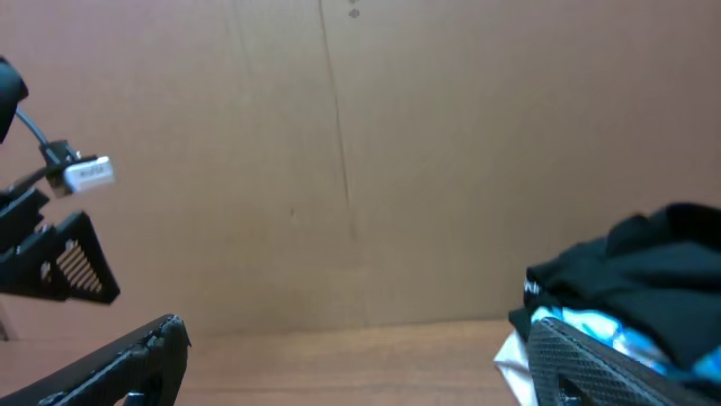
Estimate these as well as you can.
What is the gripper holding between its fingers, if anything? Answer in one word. Nothing
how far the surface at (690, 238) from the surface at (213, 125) 64.9 cm
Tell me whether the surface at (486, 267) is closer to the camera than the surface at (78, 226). no
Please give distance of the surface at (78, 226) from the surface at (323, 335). 46.8 cm
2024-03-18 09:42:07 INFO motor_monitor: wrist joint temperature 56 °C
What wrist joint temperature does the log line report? 56 °C
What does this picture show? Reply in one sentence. It shows a plain tan panel behind a wooden-looking surface, with dark crumpled fabric on the right and black robot parts at the edges.
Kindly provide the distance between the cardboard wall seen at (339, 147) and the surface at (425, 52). 19.1 cm
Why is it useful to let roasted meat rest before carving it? Resting helps the meat hold on to its juices when it is cut.
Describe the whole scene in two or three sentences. A tan, cardboard-like panel fills most of the background, above a light brown surface. Dark cloth with a patch of bright blue and white lies on the right, and a black device with a cable and a small white piece sticks in from the left. Two black gripper fingers reach in from the bottom corners.
